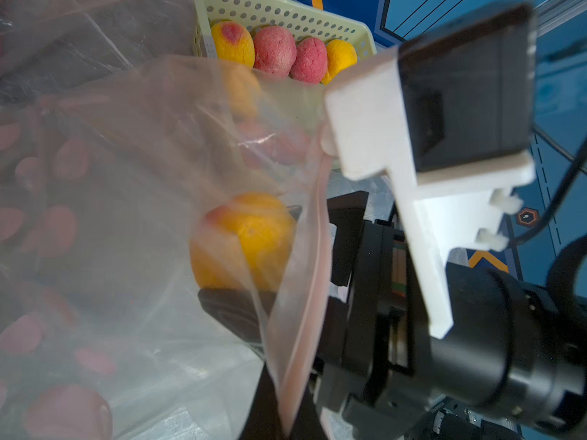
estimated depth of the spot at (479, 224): 0.097 meters
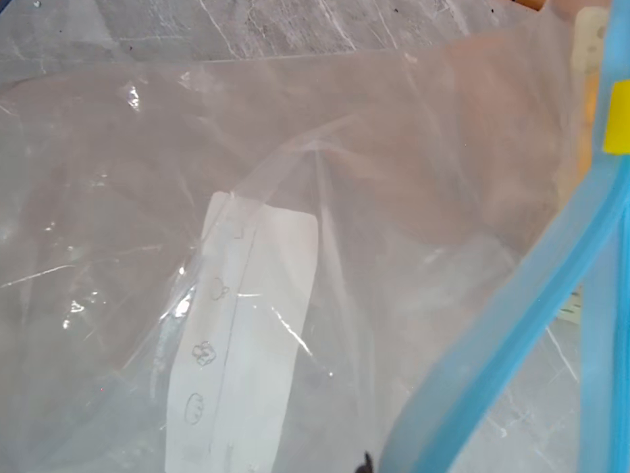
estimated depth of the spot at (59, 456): 0.278 meters
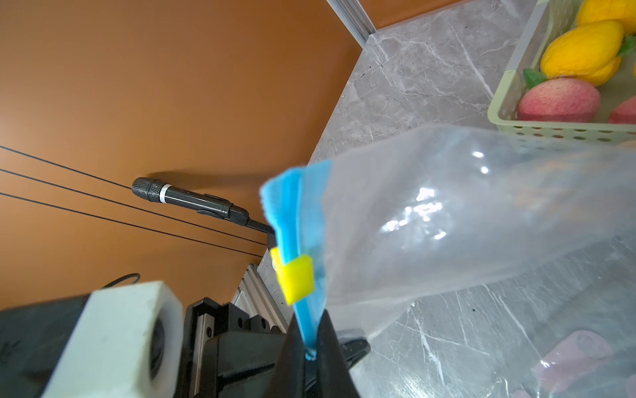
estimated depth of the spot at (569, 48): 0.241 meters
